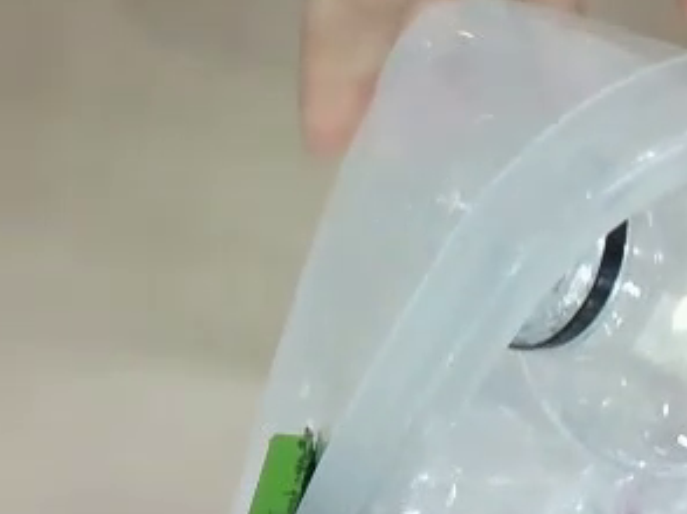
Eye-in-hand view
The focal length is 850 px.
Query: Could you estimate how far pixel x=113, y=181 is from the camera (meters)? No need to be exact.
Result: Roughly 0.31 metres
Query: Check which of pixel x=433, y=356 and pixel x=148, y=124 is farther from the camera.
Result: Pixel x=148, y=124
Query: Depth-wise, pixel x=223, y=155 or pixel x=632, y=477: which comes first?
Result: Pixel x=632, y=477
